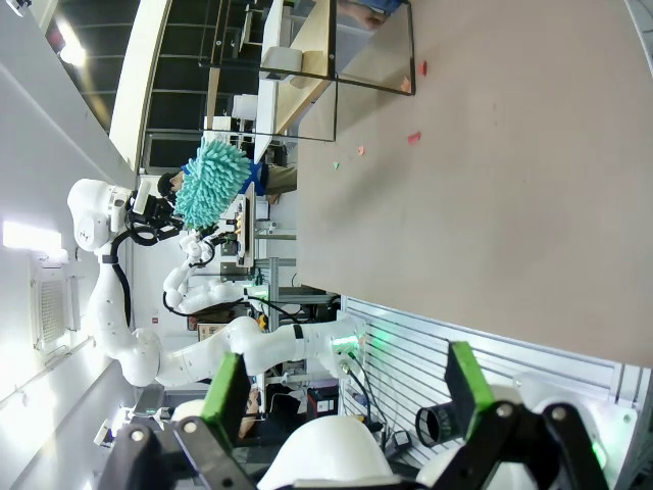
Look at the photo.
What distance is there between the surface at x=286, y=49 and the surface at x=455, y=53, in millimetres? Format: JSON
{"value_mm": 349}
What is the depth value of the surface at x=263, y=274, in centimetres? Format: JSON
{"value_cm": 282.6}
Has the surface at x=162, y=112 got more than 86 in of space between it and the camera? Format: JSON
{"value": true}
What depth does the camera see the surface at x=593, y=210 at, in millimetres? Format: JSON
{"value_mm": 286}
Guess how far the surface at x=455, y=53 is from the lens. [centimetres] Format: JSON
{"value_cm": 47.2}
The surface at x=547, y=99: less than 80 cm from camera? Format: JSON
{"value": true}
